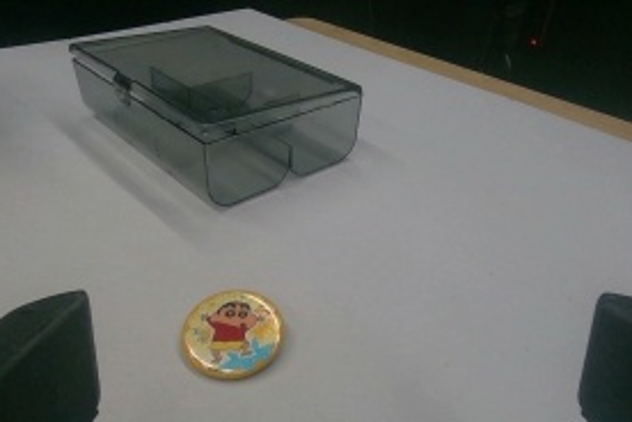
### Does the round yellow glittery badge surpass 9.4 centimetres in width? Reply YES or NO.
NO

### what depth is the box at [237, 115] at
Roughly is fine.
27 centimetres

